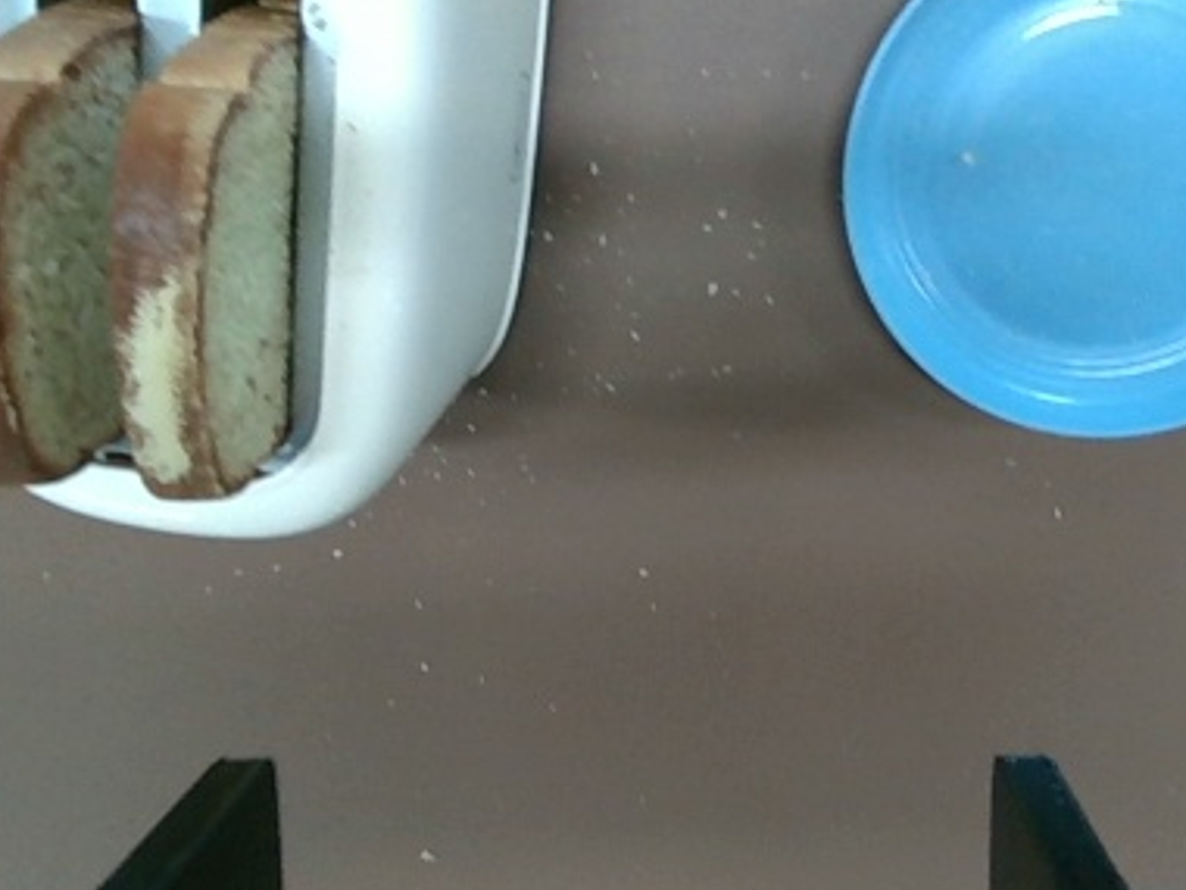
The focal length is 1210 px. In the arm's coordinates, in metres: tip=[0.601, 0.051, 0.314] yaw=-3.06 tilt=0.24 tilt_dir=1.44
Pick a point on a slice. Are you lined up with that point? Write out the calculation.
Slice: at (7, 154)
Spot straight below the gripper: (731, 226)
Offset right in the picture ≈ -0.140 m
Offset up in the picture ≈ 0.069 m
Picture right, in the arm's axes = (cos(yaw), sin(yaw)) = (cos(-3.06), sin(-3.06)) = (-0.997, -0.082)
Picture up, in the arm's axes = (-sin(yaw), cos(yaw)) = (0.082, -0.997)
Move = offset right × picture right + offset up × picture up = -0.140 × (-0.997, -0.082) + 0.069 × (0.082, -0.997) = (0.145, -0.057) m
Target = tip + move = (0.601, 0.051) + (0.145, -0.057) = (0.746, -0.006) m
Length of the move = √(0.145² + (-0.057)²) = 0.156 m
Lined up (within 0.02 m)? 0.156 ≥ 0.02, so no
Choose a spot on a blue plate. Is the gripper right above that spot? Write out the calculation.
Blue plate: at (1125, 154)
Spot straight below the gripper: (731, 226)
Offset right in the picture ≈ 0.147 m
Offset up in the picture ≈ 0.028 m
Picture right, in the arm's axes = (cos(yaw), sin(yaw)) = (cos(-3.06), sin(-3.06)) = (-0.997, -0.082)
Picture up, in the arm's axes = (-sin(yaw), cos(yaw)) = (0.082, -0.997)
Move = offset right × picture right + offset up × picture up = 0.147 × (-0.997, -0.082) + 0.028 × (0.082, -0.997) = (-0.144, -0.040) m
Target = tip + move = (0.601, 0.051) + (-0.144, -0.040) = (0.457, 0.011) m
Length of the move = √((-0.144)² + (-0.040)²) = 0.149 m
Lined up (within 0.02 m)? 0.149 ≥ 0.02, so no
